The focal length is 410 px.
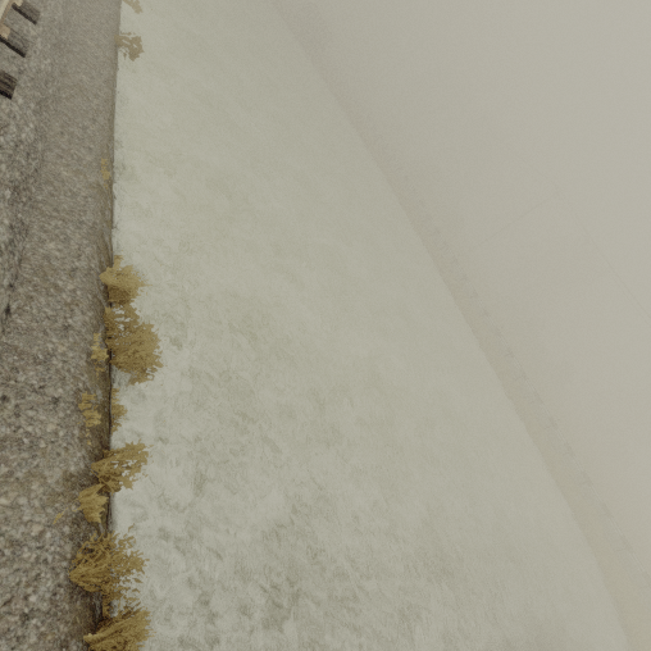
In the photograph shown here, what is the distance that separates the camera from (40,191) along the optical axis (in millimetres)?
5797

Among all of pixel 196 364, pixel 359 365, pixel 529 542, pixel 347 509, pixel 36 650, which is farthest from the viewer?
pixel 529 542

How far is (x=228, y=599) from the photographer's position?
526cm

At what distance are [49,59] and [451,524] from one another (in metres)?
14.0

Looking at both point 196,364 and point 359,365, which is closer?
point 196,364

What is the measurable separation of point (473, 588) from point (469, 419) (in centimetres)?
929

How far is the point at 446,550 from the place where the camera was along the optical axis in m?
10.3

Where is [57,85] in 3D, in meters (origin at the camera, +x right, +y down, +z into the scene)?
(-4.80, -4.26, 7.51)

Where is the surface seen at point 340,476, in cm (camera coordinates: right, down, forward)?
(32, 332, 880)

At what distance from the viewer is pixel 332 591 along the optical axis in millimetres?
6679

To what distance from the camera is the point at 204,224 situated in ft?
35.7

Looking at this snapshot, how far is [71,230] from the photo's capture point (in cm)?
583

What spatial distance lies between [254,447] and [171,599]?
2.90 metres

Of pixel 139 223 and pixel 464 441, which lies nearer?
pixel 139 223

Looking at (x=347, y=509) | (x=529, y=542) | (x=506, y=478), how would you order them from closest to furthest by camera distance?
(x=347, y=509), (x=529, y=542), (x=506, y=478)

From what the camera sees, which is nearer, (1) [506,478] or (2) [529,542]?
(2) [529,542]

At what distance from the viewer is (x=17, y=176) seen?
550 centimetres

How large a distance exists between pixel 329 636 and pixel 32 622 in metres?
4.56

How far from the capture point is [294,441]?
832 centimetres

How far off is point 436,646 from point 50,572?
7619mm

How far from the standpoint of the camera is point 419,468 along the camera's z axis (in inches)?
469
